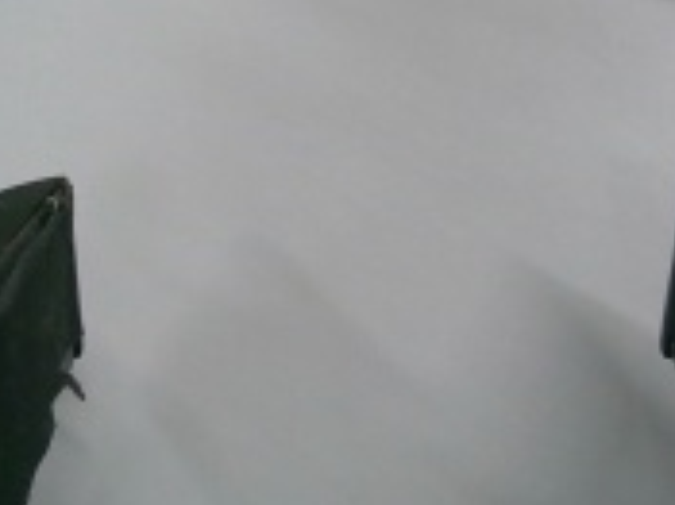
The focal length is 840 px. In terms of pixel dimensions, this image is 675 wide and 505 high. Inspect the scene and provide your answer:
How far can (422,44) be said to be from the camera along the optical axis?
0.142m

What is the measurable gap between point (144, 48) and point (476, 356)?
0.077m

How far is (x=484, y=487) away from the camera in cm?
11.1

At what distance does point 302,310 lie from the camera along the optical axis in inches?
4.79

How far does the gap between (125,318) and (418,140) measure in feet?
0.173

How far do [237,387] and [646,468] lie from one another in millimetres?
55

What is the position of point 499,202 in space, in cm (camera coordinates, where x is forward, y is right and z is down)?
(12.8, 2.4, -0.8)

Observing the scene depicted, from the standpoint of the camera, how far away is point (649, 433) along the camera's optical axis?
0.113 metres

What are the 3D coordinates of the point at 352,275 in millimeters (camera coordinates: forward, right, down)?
(124, 2, 3)

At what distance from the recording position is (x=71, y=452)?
114 mm

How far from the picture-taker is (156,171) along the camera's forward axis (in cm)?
13.2

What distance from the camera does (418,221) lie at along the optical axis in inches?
5.01

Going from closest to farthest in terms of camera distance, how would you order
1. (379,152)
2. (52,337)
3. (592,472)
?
(52,337) < (592,472) < (379,152)

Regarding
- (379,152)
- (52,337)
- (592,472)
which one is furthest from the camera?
(379,152)

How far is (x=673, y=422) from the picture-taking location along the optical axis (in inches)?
4.49

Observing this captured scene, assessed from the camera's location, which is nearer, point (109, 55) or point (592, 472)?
point (592, 472)

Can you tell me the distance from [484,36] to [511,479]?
0.073m

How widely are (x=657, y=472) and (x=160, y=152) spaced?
0.085 meters

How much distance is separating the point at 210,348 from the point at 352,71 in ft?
0.173

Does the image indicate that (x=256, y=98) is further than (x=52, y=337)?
Yes

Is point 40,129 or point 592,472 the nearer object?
point 592,472

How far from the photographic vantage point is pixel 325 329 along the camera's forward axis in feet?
0.395

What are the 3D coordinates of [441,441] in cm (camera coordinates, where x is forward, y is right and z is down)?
(11.4, 1.4, 2.5)
